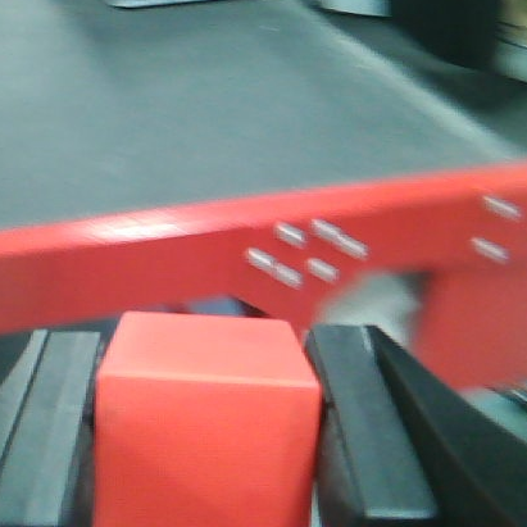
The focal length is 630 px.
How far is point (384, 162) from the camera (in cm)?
62.1
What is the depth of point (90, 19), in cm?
110.9
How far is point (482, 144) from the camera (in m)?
0.66
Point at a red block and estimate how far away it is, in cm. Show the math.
Pixel: (207, 401)
Edge pixels: (96, 419), (318, 419)
Size in pixels = 318 − 96 = 222 px
Actual size ≈ 3.2 cm
Distance from the camera = focal length × actual size / size in pixels = 630 × 3.2 / 222 = 9.1 cm
